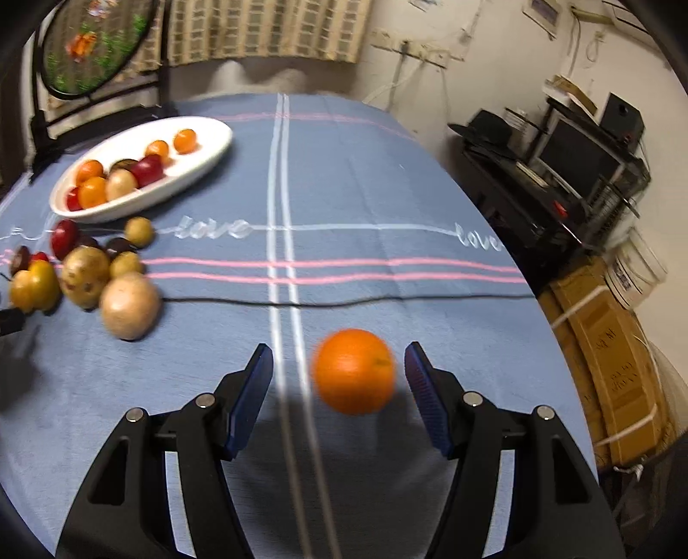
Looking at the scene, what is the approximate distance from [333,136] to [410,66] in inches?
34.33

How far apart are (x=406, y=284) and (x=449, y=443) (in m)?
0.13

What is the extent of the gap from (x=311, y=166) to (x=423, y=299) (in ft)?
0.63

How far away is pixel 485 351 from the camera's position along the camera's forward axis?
0.16 m

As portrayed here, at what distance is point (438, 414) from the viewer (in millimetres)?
72

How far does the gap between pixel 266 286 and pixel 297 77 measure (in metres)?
1.02

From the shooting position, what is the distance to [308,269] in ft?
0.60

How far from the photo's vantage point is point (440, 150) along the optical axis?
112.3 centimetres

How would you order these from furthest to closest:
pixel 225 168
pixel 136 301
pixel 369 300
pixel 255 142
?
pixel 255 142
pixel 225 168
pixel 369 300
pixel 136 301

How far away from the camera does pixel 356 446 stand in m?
0.12

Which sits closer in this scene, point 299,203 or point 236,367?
point 236,367

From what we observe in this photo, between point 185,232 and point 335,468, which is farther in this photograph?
point 185,232

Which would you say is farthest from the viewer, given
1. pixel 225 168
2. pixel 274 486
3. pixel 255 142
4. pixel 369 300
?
pixel 255 142

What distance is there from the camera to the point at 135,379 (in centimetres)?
11.5

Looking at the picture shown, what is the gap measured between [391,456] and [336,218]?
18.3 centimetres

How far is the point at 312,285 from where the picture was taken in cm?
17.6

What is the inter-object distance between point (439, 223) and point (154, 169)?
0.29m

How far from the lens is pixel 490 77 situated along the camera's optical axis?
811mm

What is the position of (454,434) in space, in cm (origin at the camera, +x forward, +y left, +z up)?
(6.3, -3.4, -4.5)

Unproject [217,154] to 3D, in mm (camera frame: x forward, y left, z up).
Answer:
(230, 127, 131)

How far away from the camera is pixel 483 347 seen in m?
0.16

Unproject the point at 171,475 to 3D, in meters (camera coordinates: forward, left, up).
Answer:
(0.086, 0.087, -0.100)
